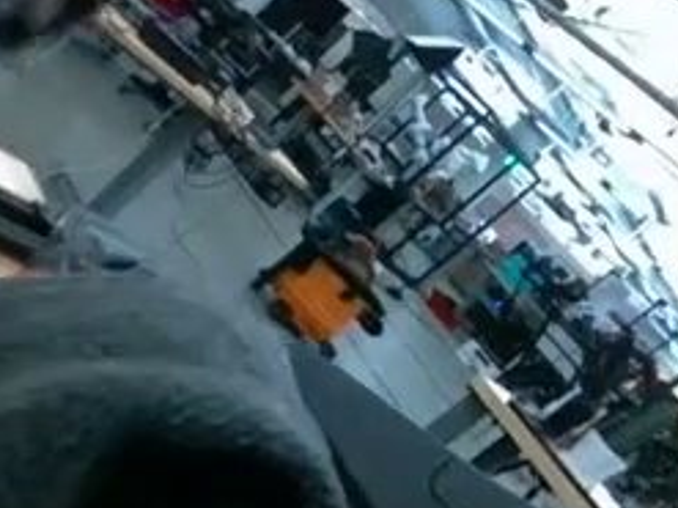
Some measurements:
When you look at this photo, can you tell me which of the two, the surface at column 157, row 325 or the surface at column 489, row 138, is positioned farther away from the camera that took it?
surface at column 489, row 138
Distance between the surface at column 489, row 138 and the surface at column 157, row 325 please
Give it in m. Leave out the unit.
5.14
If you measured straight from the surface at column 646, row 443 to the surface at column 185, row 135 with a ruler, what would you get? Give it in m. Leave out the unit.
1.85
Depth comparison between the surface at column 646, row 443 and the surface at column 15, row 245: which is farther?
surface at column 646, row 443
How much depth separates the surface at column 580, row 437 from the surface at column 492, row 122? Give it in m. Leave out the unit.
2.20
